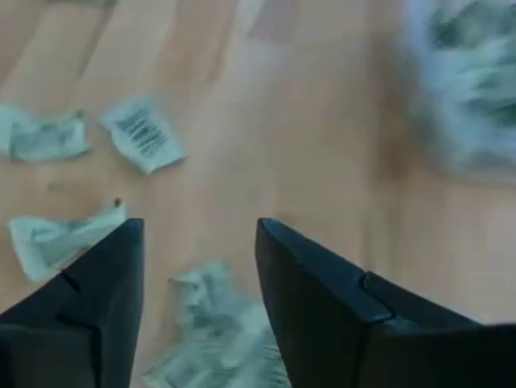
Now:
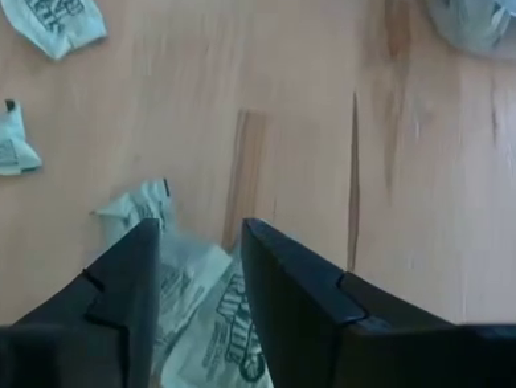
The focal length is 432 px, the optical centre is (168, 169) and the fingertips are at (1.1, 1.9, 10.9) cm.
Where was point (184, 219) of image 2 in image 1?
[237, 285]
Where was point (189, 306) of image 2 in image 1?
[241, 349]
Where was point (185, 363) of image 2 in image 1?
out of view
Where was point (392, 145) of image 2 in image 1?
[396, 242]
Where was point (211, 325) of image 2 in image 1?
[256, 364]
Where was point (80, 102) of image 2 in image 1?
[163, 203]
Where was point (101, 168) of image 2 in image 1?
[177, 249]
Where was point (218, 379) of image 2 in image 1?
out of view
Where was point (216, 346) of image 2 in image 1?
[260, 380]
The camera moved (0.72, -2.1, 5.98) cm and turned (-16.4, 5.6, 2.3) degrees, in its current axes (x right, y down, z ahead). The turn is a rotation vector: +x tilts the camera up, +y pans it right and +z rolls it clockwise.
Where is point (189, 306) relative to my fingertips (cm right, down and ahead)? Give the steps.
Same point in image 1: (241, 349)
Lens distortion: small
Without the rotation = (241, 349) rotated by (16.4, -5.6, -2.3) degrees = (198, 213)
Parallax in y = 213 − 306 = -93 px
Pixels from centre = 213 − 169 = 44 px
Depth = (focal length × move down − pixels from centre × move ahead) / parallax = (432 × (-2.1) − 44 × 5.98) / (-93) = (-907.2 − 263.12) / (-93) = -1170.32 / (-93) = 12.6 cm
Right of the camera = (x − centre x) × depth / focal length = (189 − 168) × 12.6 / 432 = 0.6 cm
Down from the camera = (y − centre y) × depth / focal length = (306 − 169) × 12.6 / 432 = 4.0 cm
Offset = (right, down, depth) − fingertips = (0.6, 4.0, 12.6) − (1.1, 1.9, 10.9) = (-0.5, 2.1, 1.7) cm
Is that point where the fingertips would close? no
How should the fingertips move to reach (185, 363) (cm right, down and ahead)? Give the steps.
Same point in image 1: out of view, so can't triangulate
Estimated depth ≈ 12.3 cm
Right of the camera = (x − centre x) × depth / focal length = (185 − 168) × 12.3 / 432 = 0.5 cm
Down from the camera = (y − centre y) × depth / focal length = (363 − 169) × 12.3 / 432 = 5.5 cm
Offset = (right, down, depth) − fingertips = (0.5, 5.5, 12.3) − (1.1, 1.9, 10.9) = (-0.6, 3.6, 1.4) cm
Is that point where the fingertips would close? no
